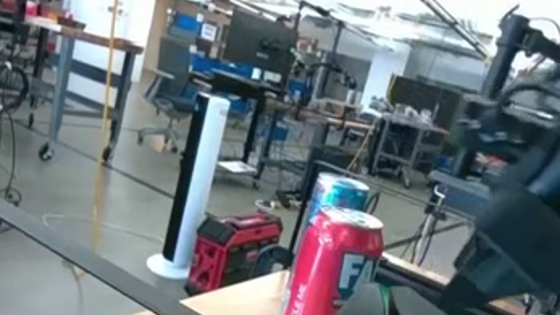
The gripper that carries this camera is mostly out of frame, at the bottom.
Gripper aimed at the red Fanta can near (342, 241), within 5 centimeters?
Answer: Nope
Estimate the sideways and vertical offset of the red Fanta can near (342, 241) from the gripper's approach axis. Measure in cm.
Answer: 1 centimeter to the left; 11 centimeters down
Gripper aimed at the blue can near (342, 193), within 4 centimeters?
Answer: Nope
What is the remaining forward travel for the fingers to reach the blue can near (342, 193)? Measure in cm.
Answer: ~36 centimeters
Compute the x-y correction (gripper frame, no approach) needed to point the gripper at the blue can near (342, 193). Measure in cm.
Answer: 1 centimeter left, 9 centimeters down
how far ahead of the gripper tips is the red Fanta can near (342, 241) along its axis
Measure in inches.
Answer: ~11 inches
